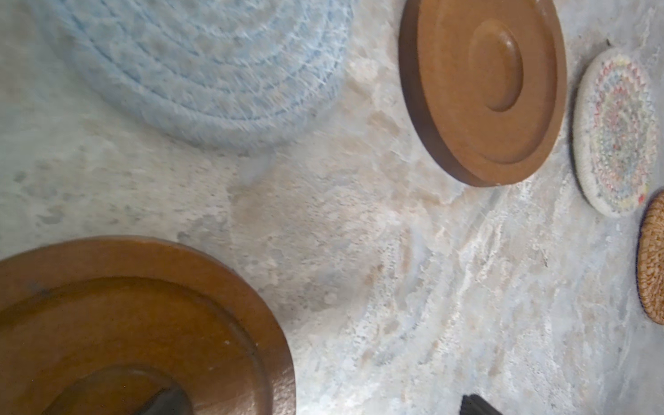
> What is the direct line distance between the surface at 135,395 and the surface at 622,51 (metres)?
0.321 m
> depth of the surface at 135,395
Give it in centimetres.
8.5 cm
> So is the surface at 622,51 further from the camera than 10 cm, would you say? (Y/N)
Y
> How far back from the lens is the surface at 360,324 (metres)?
0.129 m
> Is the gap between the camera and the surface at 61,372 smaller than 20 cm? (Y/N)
Y
